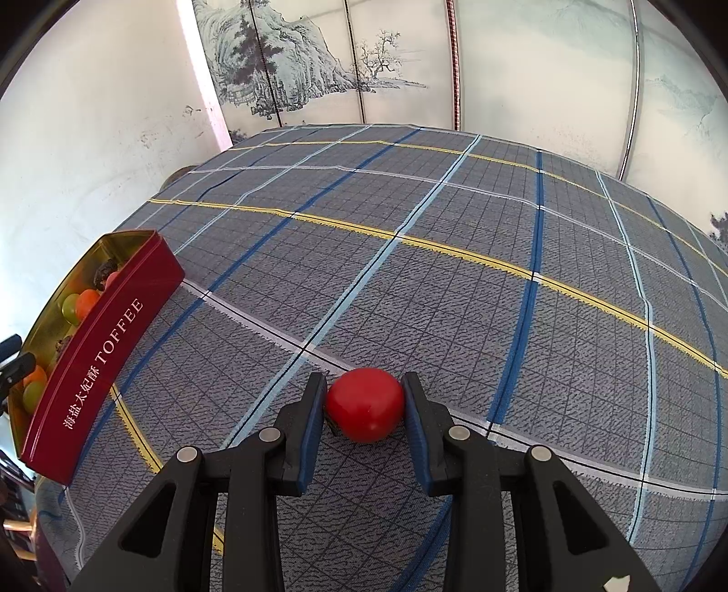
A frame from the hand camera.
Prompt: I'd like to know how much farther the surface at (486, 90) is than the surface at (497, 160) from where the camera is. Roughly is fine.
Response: The surface at (486, 90) sits 9 inches further back.

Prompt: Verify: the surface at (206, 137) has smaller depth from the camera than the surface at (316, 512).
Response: Nope.

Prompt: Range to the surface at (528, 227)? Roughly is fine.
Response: About 8 inches.

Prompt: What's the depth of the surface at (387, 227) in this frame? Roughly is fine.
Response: 8 inches.

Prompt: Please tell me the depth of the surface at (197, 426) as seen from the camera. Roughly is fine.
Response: The camera is 5 inches from the surface at (197, 426).

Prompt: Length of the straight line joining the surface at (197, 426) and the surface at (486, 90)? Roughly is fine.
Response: They're about 34 inches apart.

